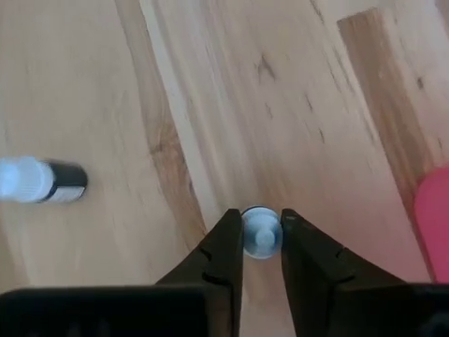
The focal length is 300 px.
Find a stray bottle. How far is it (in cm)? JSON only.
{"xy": [24, 179], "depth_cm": 11.5}
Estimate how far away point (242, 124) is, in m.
0.144
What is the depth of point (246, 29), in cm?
14.8
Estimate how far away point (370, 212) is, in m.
0.135
